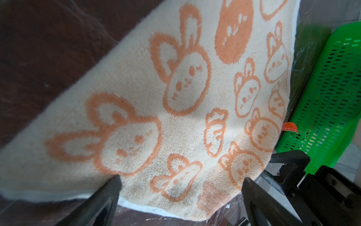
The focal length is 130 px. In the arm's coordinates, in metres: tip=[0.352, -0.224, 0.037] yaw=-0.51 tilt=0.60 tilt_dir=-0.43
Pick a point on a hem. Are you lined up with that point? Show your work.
Hem: pixel (48, 196)
Going straight down, the gripper lands at: (164, 165)
Gap right in the image ≈ -0.070 m
Gap up in the image ≈ 0.015 m (measured parallel to the ground, though from here the point appears below the landing spot)
Image right, in the arm's axes = (cos(yaw), sin(yaw)) = (cos(-0.51), sin(-0.51)) = (0.873, -0.488)
Image up, in the arm's axes = (-sin(yaw), cos(yaw)) = (0.488, 0.873)
Move = gap right · image right + gap up · image up = -0.070 · (0.873, -0.488) + 0.015 · (0.488, 0.873) = (-0.054, 0.047) m
Goal = tip + move = (0.352, -0.224) + (-0.054, 0.047) = (0.298, -0.177) m
Distance to move = √((-0.054)² + 0.047²) = 0.072 m
Lined up (within 0.02 m)? 0.072 ≥ 0.02, so no
